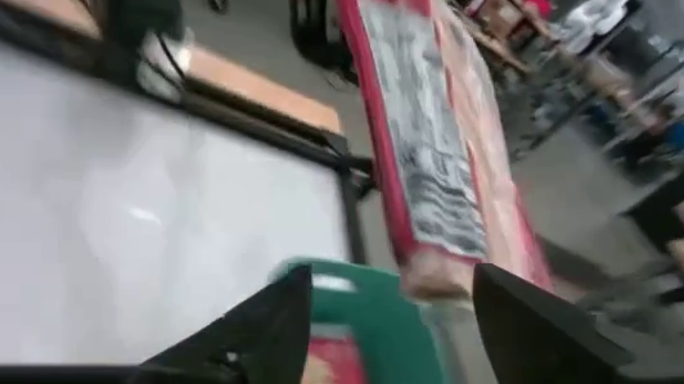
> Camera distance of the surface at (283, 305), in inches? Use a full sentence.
The distance between the lens and the surface at (283, 305) is 3.1 inches.
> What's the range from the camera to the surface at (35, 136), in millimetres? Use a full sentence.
The depth of the surface at (35, 136) is 448 millimetres.
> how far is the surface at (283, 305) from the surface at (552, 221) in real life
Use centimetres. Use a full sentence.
From the surface at (552, 221) to the surface at (283, 305) it is 361.1 centimetres.
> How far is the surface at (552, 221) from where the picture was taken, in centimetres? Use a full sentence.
Relative to the camera, the surface at (552, 221) sits at a depth of 326.3 centimetres.
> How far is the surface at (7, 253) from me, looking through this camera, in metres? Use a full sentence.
The surface at (7, 253) has a depth from the camera of 0.362 metres.
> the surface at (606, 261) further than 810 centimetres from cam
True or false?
False.
